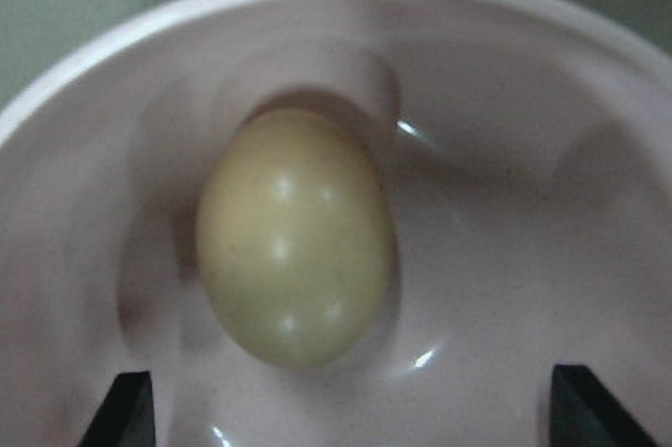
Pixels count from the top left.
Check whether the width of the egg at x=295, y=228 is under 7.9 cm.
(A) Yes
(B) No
(A)
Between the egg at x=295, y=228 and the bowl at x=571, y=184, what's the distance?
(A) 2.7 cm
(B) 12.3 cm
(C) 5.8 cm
(C)
